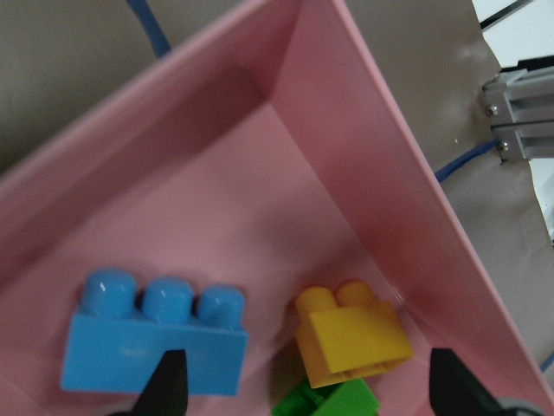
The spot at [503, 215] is 0.000m above the work surface.
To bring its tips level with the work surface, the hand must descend 0.119m.
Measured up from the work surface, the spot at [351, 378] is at 0.039m.
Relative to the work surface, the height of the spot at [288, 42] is 0.060m.
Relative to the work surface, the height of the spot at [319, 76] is 0.067m.
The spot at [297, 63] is 0.056m above the work surface.
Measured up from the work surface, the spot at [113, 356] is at 0.035m.
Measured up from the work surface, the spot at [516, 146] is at 0.022m.
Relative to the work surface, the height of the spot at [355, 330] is 0.037m.
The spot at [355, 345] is 0.042m above the work surface.
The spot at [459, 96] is 0.000m above the work surface.
